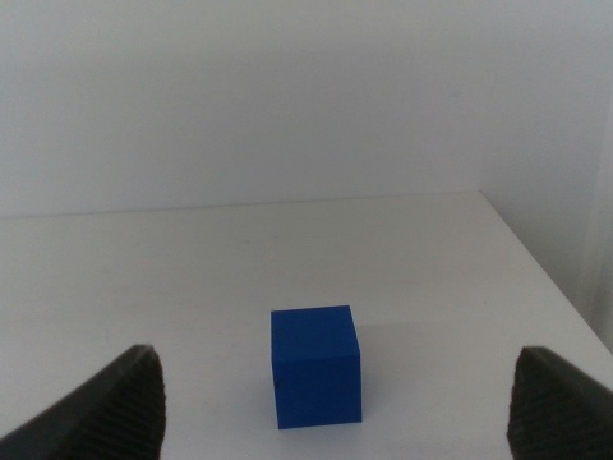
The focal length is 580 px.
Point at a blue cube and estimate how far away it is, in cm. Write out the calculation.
Position in the image: (316, 350)
Endpoints: (311, 308), (321, 425)
Size in pixels = √((321 − 311)² + (425 − 308)²) = 117 px
Actual size ≈ 6.8 cm
Depth = focal length × actual size ÷ size in pixels = 580 × 6.8 ÷ 117 = 33.7 cm
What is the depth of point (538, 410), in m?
0.105
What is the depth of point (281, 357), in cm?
31.7
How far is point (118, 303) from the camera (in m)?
0.479
